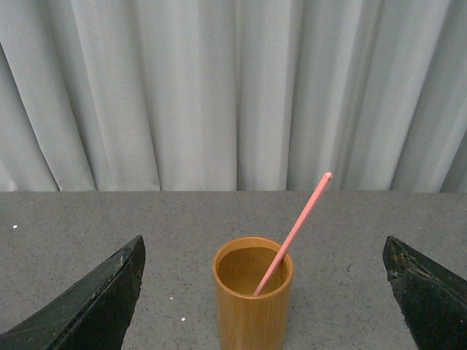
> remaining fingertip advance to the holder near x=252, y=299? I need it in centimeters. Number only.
9.7
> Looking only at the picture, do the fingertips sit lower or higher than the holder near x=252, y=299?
higher
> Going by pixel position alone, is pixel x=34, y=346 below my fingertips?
yes
